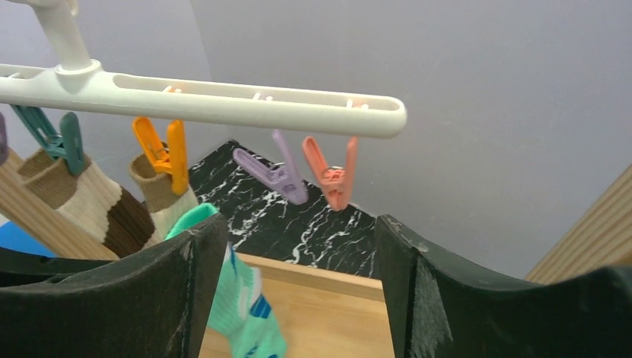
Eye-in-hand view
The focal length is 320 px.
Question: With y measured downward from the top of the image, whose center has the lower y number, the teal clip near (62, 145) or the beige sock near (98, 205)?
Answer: the teal clip

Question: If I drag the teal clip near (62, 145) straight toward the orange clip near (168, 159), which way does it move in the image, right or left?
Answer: right

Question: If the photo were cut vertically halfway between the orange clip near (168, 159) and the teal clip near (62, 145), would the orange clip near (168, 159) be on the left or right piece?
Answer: right

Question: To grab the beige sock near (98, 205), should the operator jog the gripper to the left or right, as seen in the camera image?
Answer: left

